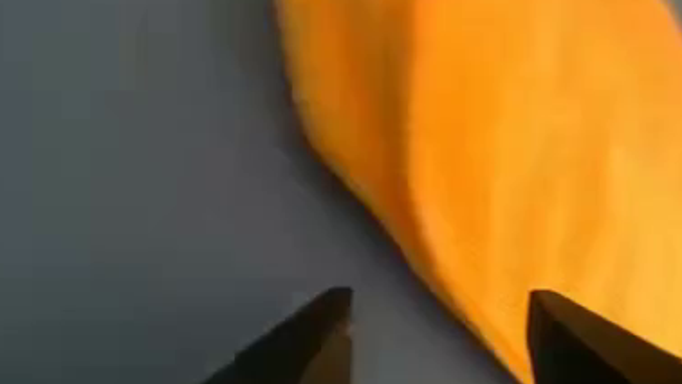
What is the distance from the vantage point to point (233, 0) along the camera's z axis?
0.137 m

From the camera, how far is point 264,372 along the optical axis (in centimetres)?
7.1

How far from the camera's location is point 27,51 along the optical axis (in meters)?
0.113

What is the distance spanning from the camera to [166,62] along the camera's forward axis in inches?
4.98

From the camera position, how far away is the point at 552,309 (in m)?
0.091

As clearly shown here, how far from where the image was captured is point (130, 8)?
0.406 ft

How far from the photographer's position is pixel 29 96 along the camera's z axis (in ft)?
0.366

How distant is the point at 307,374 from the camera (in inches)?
2.76

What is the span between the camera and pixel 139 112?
0.122 metres
